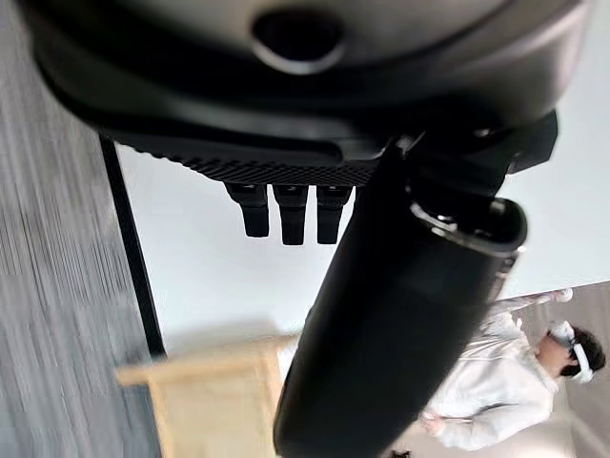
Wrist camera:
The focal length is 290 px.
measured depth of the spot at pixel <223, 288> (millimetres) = 827
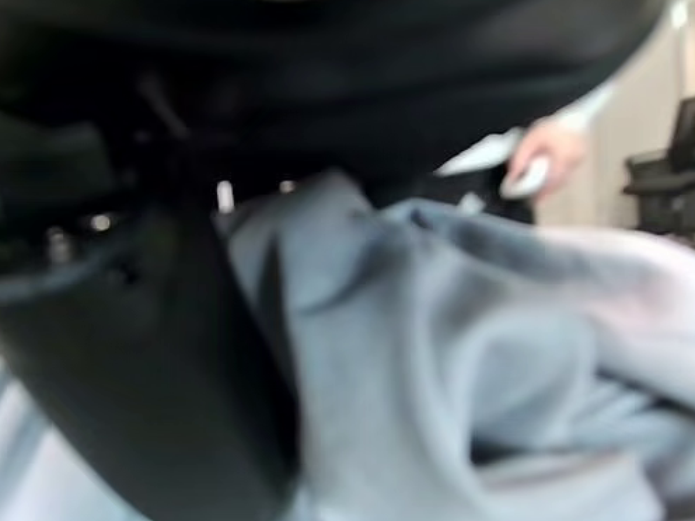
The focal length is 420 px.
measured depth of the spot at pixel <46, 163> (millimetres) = 46
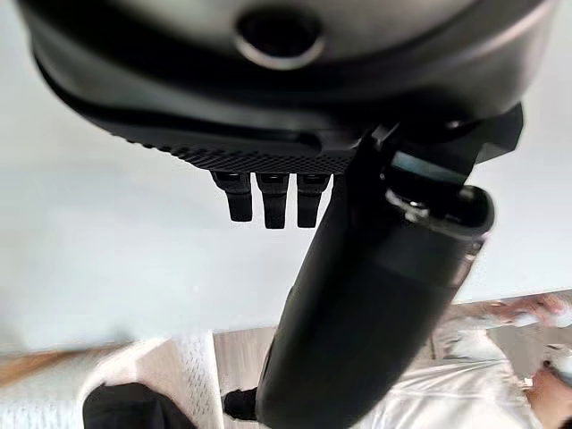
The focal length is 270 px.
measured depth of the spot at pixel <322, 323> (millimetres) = 62
